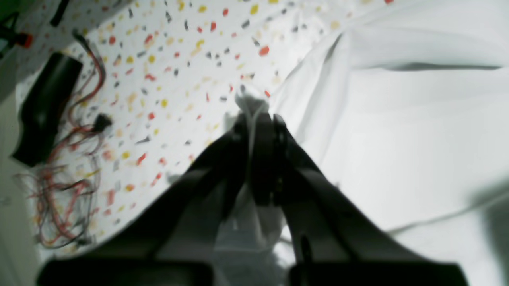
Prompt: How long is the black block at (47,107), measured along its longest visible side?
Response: 18.4 centimeters.

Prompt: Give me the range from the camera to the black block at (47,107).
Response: 33.0 centimeters.

